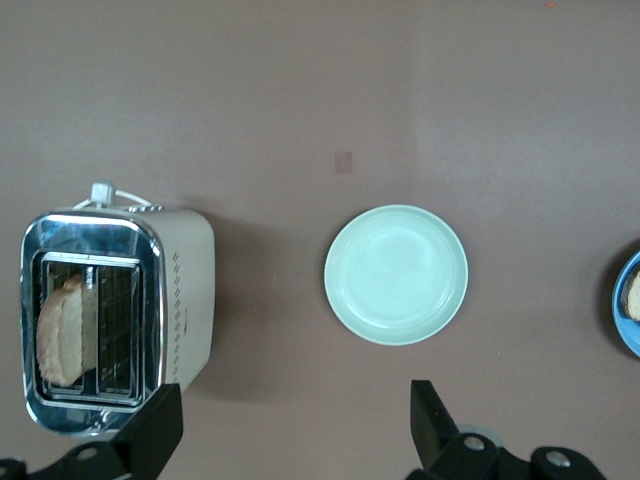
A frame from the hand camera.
Which side of the toaster at pixel (x=118, y=334) is its near side to the gripper, left or right, as the camera sees it?
right

Gripper shoves the toaster at pixel (x=118, y=334) sideways, camera view: which way does it go, left or right?
left

